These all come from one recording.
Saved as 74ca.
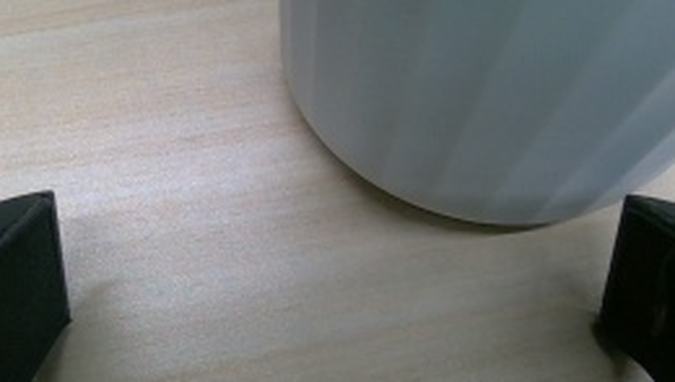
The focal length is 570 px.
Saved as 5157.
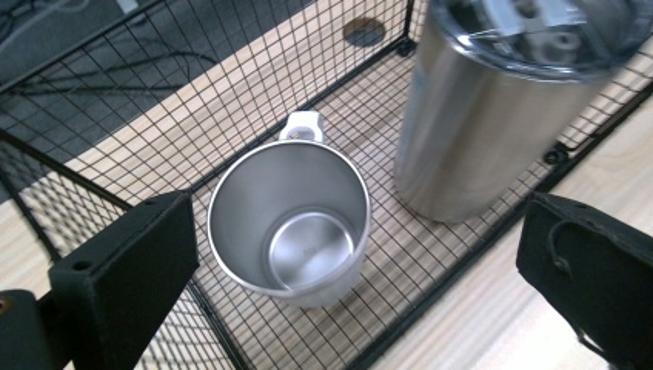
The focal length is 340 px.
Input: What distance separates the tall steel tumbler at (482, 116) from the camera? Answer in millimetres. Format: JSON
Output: {"estimate_mm": 147}
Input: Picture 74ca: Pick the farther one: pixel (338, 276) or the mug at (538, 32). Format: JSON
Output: {"estimate": "pixel (338, 276)"}
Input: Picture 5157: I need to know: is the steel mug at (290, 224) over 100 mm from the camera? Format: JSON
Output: {"estimate": true}
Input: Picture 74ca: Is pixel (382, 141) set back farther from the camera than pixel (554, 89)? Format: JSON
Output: {"estimate": true}
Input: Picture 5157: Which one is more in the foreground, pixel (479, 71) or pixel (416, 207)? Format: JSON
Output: {"estimate": "pixel (479, 71)"}
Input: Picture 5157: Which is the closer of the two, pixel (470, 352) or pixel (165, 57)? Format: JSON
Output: {"estimate": "pixel (470, 352)"}
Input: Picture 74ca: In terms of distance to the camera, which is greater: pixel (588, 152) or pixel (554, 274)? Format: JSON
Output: {"estimate": "pixel (554, 274)"}
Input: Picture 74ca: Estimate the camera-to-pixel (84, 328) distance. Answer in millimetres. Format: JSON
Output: {"estimate_mm": 95}
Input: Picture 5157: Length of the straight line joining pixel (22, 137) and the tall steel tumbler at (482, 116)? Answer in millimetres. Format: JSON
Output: {"estimate_mm": 1510}
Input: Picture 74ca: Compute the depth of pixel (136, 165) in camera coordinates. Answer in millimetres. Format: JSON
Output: {"estimate_mm": 111}
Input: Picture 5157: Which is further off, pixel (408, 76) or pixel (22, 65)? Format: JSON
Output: {"estimate": "pixel (22, 65)"}
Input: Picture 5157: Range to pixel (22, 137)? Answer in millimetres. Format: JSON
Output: {"estimate_mm": 1148}
